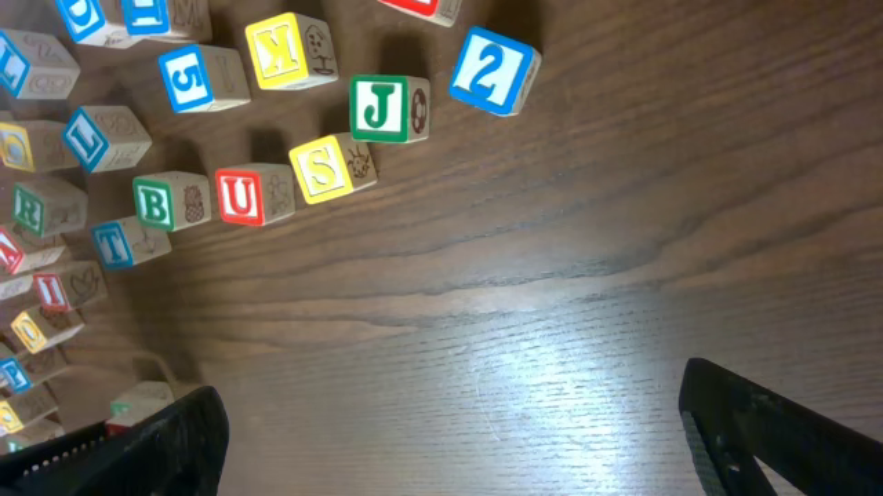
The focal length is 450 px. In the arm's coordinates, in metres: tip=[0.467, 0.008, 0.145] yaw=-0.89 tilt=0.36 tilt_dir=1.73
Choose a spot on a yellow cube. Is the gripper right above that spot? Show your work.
Yellow cube: at (290, 39)
Going straight down, the gripper lands at: (529, 243)
Offset right in the image ~ -0.112 m
Offset up in the image ~ 0.100 m
Image right, in the arm's axes = (cos(yaw), sin(yaw)) = (cos(-0.89), sin(-0.89)) = (0.629, -0.777)
Image up, in the arm's axes = (-sin(yaw), cos(yaw)) = (0.777, 0.629)
Move = offset right * image right + offset up * image up = -0.112 * (0.629, -0.777) + 0.100 * (0.777, 0.629) = (0.007, 0.150) m
Target = tip + move = (0.467, 0.008) + (0.007, 0.150) = (0.474, 0.158) m
Length of the move = sqrt(0.007**2 + 0.150**2) = 0.150 m
Lined up (within 0.02 m)? 0.150 >= 0.02, so no
